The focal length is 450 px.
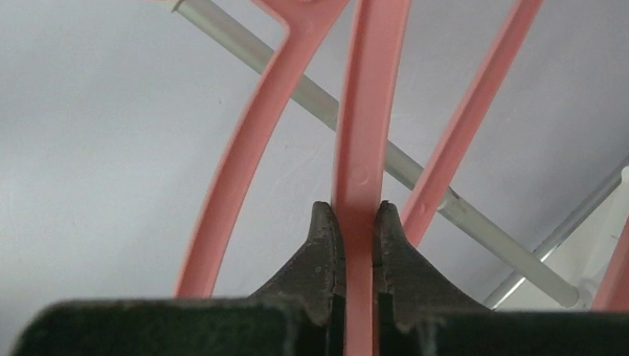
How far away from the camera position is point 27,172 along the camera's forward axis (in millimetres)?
588

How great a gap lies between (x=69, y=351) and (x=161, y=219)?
2.016ft

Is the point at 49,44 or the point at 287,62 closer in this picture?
the point at 287,62

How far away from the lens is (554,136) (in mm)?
595

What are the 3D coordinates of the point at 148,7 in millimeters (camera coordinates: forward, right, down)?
(511, -181, -188)

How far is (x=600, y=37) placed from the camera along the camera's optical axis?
54.0cm

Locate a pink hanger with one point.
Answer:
(371, 64)

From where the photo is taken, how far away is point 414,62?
54.7 cm

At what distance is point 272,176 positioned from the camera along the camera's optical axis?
604mm

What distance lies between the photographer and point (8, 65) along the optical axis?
535 millimetres

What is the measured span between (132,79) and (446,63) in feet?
1.24

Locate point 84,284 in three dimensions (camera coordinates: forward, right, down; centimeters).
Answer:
(65.7, -30.9, 14.3)

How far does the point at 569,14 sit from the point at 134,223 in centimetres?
62.3

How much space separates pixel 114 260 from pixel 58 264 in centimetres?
7.2

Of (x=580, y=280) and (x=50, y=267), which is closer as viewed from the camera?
(x=580, y=280)

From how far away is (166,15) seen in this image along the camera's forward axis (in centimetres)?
51.5

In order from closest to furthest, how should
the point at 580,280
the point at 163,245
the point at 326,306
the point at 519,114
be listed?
the point at 326,306 → the point at 580,280 → the point at 519,114 → the point at 163,245

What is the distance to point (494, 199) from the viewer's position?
63.2 centimetres
